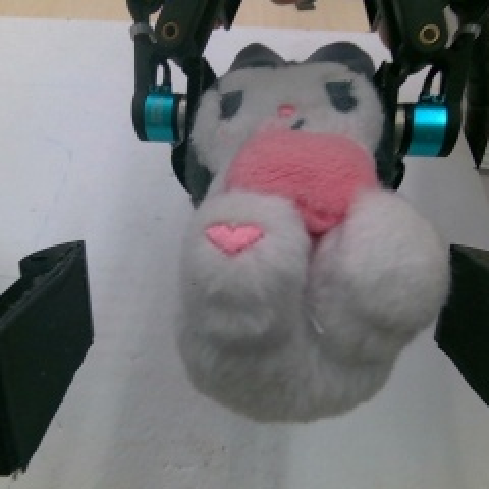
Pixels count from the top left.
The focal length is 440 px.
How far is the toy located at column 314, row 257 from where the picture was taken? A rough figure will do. around 7 centimeters
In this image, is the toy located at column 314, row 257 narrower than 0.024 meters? no
